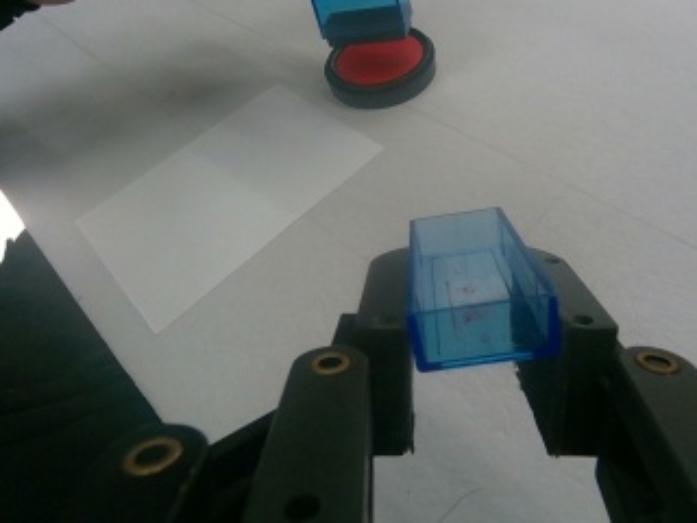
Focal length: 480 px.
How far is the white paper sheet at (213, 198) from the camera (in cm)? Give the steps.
Real size ≈ 14.5 cm
Edge pixels: (116, 278), (320, 111)
Apparent size = √((320 − 116)² + (278 − 111)²) = 264 px
Depth = focal length × real size ÷ apparent size = 480 × 14.5 ÷ 264 = 26.4 cm
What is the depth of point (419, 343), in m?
0.078
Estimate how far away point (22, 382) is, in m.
0.200
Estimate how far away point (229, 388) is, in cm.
19.7
